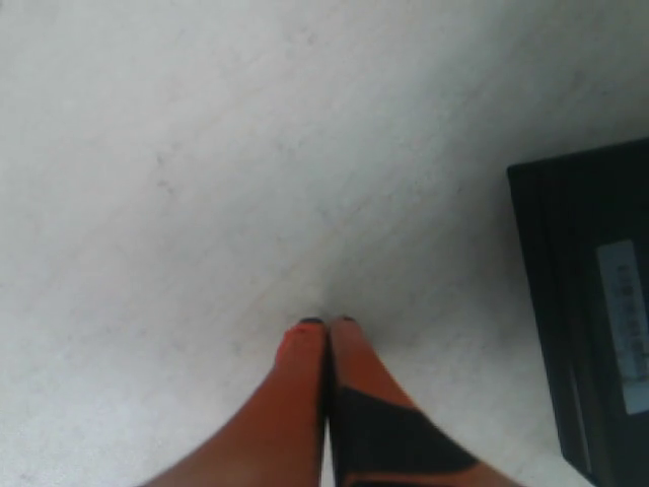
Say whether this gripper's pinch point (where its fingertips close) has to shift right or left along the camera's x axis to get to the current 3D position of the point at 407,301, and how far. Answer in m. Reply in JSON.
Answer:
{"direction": "right", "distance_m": 0.021}

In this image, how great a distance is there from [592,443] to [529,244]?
1.96 inches

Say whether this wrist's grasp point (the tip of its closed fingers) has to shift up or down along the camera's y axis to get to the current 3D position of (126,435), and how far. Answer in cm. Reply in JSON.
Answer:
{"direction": "down", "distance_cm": 2.2}

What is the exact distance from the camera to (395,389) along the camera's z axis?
85 millimetres

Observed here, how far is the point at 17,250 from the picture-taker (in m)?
0.123

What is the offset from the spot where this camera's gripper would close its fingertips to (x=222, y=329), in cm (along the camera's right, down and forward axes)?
(-2.7, -0.4, 0.8)

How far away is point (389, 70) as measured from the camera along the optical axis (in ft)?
0.427

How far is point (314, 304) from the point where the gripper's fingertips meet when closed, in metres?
0.015

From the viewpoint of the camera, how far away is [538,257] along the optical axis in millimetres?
127

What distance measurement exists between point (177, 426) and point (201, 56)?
9.4cm

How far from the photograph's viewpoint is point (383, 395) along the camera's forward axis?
0.083m

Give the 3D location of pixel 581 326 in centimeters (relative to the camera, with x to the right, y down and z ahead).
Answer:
(5.9, 2.4, 11.5)

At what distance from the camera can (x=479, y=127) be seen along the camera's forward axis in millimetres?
132

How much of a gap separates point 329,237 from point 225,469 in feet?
0.244

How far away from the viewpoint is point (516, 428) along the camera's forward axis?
5.35 inches

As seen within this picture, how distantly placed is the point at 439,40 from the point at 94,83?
0.288ft

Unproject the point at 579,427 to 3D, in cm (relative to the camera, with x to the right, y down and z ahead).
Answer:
(6.4, 5.1, 12.5)

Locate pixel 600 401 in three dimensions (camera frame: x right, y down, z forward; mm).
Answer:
(63, 41, 115)

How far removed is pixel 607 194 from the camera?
11.2 cm

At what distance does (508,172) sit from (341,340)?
0.066 meters

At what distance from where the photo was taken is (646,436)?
115 millimetres

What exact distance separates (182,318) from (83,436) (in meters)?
0.038
